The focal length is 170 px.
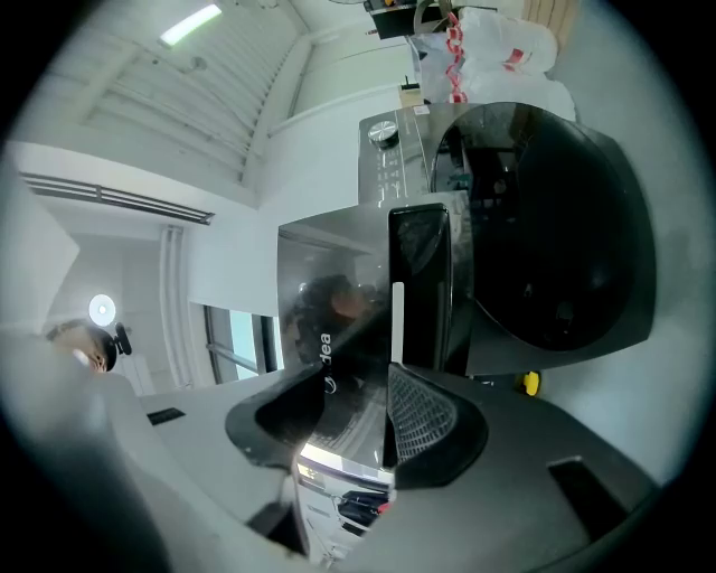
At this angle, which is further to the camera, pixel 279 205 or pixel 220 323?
pixel 220 323

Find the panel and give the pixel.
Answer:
(347, 335)

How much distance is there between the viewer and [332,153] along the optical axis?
1.381 meters

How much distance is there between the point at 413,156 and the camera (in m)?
0.279

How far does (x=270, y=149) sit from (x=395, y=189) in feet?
7.822

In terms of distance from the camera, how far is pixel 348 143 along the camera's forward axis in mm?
1328

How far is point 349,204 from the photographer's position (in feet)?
4.349

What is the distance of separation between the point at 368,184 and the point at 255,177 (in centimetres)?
216.9

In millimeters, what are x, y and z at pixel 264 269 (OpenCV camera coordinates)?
(-982, -146, 1644)

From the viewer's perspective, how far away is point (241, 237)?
1.795 m

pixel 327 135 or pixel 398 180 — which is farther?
pixel 327 135

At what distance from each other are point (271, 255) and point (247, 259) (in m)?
0.405

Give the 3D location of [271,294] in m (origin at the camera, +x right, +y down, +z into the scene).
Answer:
(-0.883, 0.120, 1.611)

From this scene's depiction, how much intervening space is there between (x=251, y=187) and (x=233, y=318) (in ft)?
6.548

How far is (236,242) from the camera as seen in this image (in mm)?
1825

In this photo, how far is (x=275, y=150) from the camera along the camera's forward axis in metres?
1.645

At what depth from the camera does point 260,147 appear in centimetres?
166.5

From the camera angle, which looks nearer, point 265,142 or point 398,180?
point 398,180
